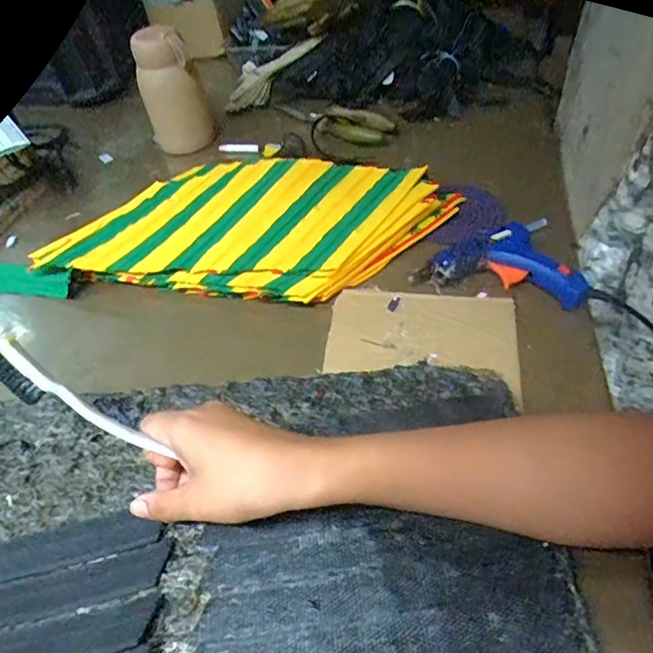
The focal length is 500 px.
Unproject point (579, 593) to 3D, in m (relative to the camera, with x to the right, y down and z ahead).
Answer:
(0.143, 0.151, 0.284)

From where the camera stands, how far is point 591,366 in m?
0.382

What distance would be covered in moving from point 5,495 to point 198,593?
164 mm

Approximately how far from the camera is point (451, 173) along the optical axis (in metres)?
0.916

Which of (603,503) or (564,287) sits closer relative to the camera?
(603,503)

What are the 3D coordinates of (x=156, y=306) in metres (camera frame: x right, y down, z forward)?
(-0.162, -0.019, 0.482)

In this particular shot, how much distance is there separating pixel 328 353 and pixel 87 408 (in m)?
0.188

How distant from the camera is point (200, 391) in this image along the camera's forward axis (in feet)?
1.294

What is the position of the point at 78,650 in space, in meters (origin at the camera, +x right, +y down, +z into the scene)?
(-0.140, 0.183, 0.285)

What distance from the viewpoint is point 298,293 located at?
44.3cm

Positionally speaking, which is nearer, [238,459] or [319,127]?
[238,459]

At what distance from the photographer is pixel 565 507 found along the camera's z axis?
278 mm

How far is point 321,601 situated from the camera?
28.8 centimetres

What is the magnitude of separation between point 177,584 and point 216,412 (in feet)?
0.351

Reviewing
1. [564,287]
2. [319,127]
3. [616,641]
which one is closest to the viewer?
[616,641]

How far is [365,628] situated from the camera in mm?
278

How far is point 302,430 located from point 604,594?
207mm

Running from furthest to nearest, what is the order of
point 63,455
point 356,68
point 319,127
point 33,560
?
point 356,68
point 319,127
point 63,455
point 33,560

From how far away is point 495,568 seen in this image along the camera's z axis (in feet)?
0.954

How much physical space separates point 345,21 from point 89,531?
2.355ft

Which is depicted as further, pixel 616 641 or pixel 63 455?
pixel 63 455

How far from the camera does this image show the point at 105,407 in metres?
0.395

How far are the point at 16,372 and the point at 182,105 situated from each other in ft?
1.501
